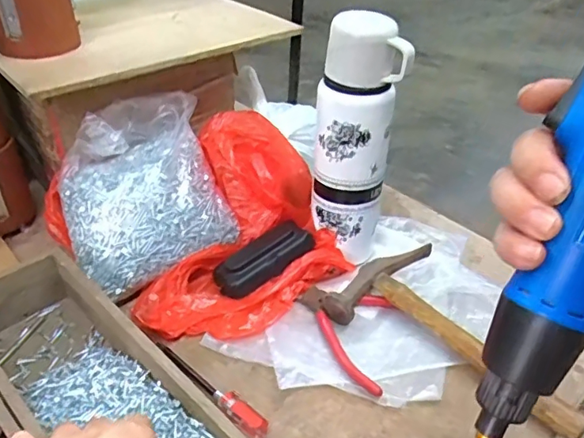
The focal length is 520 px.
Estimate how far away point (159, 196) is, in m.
0.52
